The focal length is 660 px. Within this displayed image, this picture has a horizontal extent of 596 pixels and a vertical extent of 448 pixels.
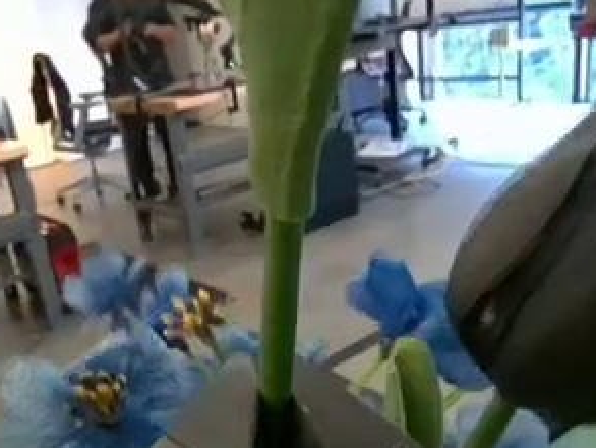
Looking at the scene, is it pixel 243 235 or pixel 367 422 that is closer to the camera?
pixel 367 422

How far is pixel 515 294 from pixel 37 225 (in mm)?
2824

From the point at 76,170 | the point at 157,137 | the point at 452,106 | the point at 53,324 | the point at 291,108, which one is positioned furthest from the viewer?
the point at 452,106

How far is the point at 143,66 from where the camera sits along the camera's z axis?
351.3 cm

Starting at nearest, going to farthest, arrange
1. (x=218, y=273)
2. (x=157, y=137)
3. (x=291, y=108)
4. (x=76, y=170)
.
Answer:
(x=291, y=108) < (x=218, y=273) < (x=157, y=137) < (x=76, y=170)

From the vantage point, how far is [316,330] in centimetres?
257.2

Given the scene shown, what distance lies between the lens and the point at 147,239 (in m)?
3.725

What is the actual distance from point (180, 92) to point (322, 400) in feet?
11.243

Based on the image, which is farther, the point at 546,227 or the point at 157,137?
the point at 157,137

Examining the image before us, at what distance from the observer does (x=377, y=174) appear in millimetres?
4406

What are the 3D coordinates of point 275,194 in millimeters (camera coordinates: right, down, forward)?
(-3, -4, 83)

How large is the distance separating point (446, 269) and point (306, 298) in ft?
2.120

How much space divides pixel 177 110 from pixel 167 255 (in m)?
0.776

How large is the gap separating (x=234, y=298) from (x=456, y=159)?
93.77 inches

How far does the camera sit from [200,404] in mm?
83

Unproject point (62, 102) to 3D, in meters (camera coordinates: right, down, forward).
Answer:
(-1.563, -0.803, 4.252)

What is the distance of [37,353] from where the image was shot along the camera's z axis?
2.522 metres

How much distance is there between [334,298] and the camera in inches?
112.17

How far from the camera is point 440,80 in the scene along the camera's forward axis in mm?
5230

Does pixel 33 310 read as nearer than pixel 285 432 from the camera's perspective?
No

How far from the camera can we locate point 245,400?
0.085 m

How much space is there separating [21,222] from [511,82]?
3.700 m

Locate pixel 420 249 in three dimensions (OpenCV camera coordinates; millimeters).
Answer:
(570, 128, 3274)
